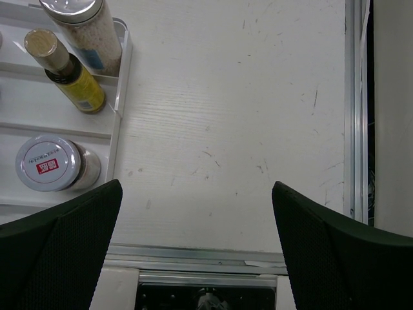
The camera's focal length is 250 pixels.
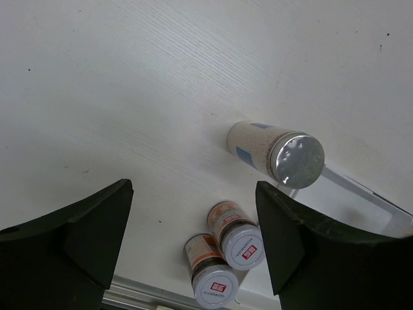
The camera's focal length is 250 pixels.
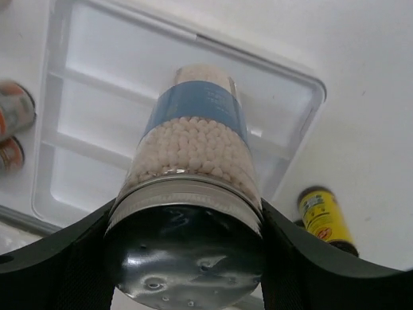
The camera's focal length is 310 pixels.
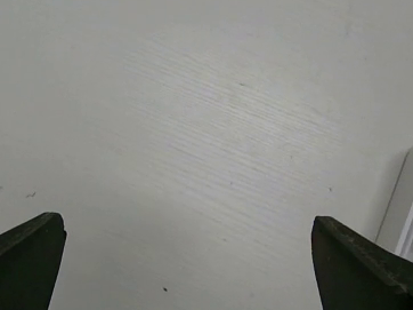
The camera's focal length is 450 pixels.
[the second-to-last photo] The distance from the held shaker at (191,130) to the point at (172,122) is 1.5 centimeters.
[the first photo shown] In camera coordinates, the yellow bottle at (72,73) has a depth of 26.4 centimeters.
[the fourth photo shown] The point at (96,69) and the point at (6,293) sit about 29.4 centimeters from each other.
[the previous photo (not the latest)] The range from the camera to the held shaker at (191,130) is 13.7 centimeters.
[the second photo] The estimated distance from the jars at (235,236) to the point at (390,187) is 36.5 centimeters.
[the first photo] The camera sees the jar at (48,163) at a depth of 26.5 centimeters.
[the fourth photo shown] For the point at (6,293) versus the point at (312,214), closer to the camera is the point at (6,293).
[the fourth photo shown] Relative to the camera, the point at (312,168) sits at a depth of 38.8 centimeters.
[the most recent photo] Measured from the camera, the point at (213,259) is 36.9 centimeters away.
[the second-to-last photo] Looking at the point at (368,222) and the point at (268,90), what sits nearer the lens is the point at (268,90).
